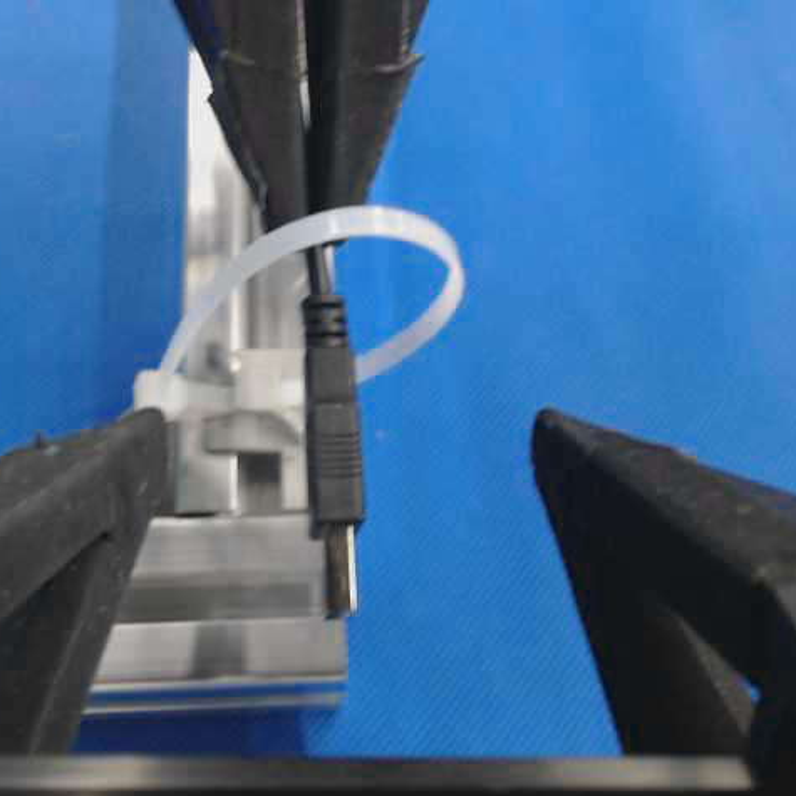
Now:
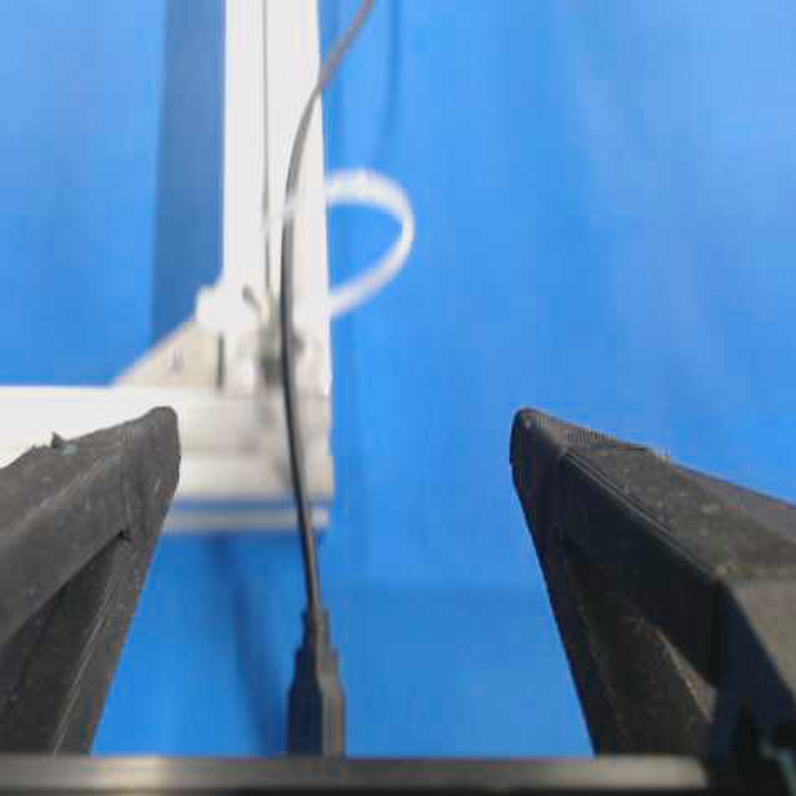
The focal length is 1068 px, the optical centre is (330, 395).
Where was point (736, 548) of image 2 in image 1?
on the gripper
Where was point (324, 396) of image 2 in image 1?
hidden
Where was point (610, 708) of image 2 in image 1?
on the gripper
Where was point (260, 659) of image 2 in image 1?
out of view
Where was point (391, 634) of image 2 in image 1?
out of view
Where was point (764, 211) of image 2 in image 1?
out of view
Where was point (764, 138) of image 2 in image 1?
out of view
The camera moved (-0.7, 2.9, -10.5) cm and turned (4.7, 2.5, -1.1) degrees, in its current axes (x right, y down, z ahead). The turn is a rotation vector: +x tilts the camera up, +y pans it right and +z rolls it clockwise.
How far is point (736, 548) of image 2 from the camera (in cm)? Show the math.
Same point in image 1: it moves with the camera, so can't triangulate
Depth ~ 8.9 cm
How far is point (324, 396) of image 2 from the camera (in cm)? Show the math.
Same point in image 1: hidden, so can't triangulate
Depth ~ 29.2 cm
